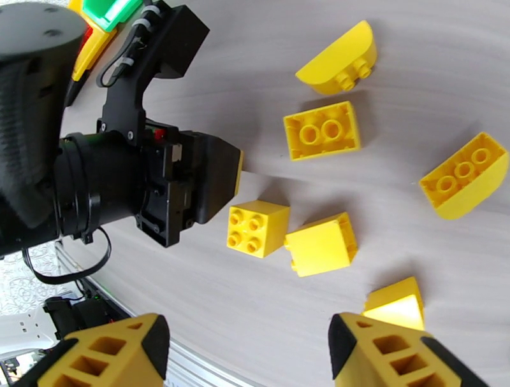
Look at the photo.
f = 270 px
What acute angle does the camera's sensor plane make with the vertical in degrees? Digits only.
59

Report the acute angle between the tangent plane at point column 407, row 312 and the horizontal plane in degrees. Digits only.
1

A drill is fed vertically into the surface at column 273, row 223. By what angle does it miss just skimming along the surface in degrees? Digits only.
1

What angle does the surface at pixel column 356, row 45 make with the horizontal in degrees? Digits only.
2

